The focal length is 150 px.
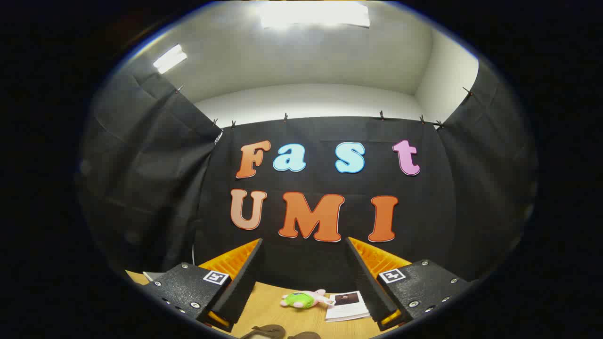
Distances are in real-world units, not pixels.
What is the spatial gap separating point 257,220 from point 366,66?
9.199 ft

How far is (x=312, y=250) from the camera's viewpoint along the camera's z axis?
767mm

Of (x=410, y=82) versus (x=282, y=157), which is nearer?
(x=282, y=157)

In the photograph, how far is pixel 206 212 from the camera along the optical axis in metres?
1.032

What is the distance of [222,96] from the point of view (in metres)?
2.685

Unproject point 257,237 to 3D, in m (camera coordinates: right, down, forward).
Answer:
(-0.303, 0.442, 0.869)

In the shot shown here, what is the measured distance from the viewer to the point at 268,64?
1.867 m

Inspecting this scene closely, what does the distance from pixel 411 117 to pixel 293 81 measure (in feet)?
6.924

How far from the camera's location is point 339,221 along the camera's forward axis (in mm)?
815

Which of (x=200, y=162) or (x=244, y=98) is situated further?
(x=244, y=98)

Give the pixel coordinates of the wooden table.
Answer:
[269,309]

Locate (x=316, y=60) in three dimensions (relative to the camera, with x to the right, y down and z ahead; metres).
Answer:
(0.169, -2.082, 1.781)

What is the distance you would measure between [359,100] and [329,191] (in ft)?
6.274

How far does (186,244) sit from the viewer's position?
79.7 cm

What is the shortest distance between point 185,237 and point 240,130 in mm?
1238

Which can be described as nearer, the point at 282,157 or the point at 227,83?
the point at 282,157

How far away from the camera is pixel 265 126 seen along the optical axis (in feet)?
4.378

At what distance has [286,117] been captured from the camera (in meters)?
1.351
